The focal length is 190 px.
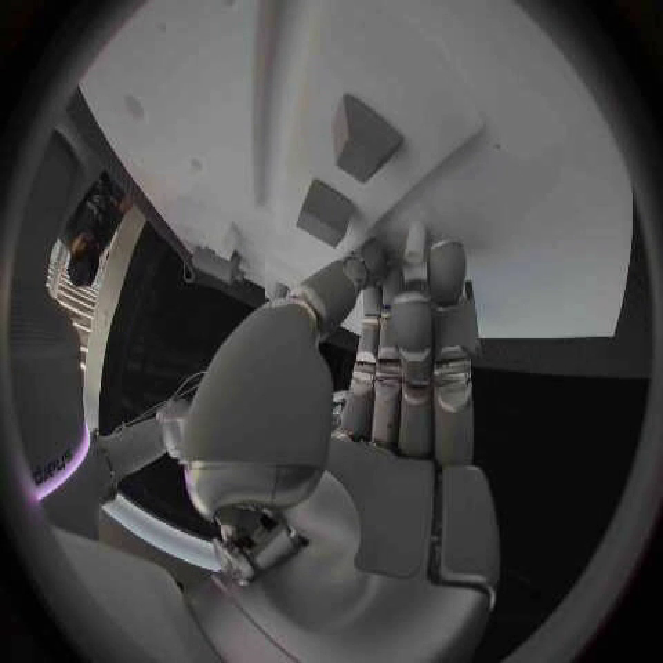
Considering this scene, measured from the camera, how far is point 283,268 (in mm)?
187

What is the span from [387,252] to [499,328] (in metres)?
0.134

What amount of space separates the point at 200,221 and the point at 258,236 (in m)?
0.061

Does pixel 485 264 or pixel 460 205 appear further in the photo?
pixel 485 264

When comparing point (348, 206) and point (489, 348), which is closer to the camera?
point (348, 206)

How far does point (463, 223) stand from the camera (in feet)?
0.235

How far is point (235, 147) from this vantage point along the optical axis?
0.064 m

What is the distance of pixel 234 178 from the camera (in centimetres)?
8.5

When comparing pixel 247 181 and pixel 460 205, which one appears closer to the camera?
pixel 460 205

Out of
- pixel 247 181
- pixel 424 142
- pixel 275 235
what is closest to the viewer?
pixel 424 142

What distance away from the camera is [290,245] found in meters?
0.140

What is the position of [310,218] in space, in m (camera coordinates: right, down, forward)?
(-0.010, -0.038, 0.073)

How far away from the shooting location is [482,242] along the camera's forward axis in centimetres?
7.6

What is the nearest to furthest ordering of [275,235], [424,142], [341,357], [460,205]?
[424,142]
[460,205]
[275,235]
[341,357]

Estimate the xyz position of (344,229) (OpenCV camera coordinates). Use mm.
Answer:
(5, -35, 76)

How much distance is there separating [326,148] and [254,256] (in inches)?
6.92

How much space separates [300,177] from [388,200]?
41mm

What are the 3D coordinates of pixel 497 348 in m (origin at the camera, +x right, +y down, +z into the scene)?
(0.203, 0.017, 0.173)

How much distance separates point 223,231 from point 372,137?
15.8 cm

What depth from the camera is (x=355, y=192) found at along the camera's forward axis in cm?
7.3

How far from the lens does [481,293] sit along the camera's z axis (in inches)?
4.40

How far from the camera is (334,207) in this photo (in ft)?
0.245
